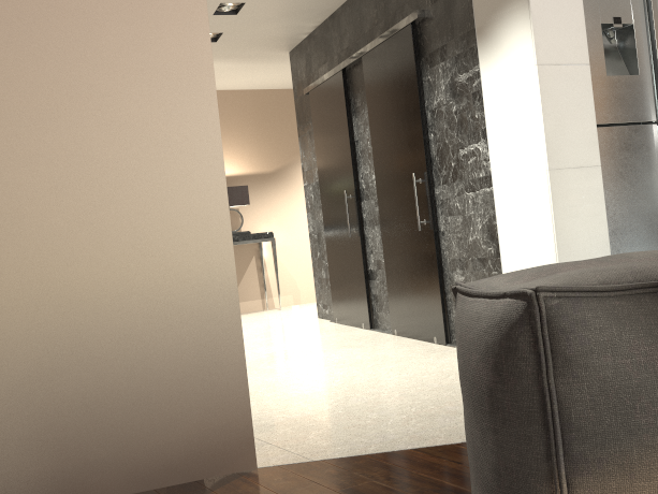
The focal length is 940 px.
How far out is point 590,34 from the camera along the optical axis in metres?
4.57

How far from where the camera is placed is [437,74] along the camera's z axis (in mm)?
5573

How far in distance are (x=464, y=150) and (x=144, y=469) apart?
9.19ft

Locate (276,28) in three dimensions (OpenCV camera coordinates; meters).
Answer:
(-0.42, -1.80, 7.88)

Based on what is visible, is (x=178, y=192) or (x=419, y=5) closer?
(x=178, y=192)

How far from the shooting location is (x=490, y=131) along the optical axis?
16.3 feet

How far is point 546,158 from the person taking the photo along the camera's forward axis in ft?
14.5

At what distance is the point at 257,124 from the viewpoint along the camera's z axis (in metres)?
10.9

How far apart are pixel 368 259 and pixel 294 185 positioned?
3971mm

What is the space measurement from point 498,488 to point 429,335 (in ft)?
16.2

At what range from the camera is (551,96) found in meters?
4.44

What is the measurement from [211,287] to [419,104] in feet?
9.43

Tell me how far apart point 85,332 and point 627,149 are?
2.80 m

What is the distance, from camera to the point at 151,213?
10.6 feet

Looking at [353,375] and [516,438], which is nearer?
[516,438]

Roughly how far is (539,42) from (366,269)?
318 cm

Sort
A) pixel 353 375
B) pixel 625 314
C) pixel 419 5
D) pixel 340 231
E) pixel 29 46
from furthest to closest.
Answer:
pixel 340 231, pixel 419 5, pixel 353 375, pixel 29 46, pixel 625 314

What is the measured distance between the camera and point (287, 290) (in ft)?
36.2

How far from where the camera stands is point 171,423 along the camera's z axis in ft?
10.7

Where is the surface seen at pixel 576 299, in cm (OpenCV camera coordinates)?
(29, 6, 107)

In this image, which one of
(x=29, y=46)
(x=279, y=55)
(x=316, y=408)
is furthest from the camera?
(x=279, y=55)

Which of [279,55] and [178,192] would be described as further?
[279,55]

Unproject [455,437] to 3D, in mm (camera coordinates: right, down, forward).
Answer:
(447, 675, 3339)
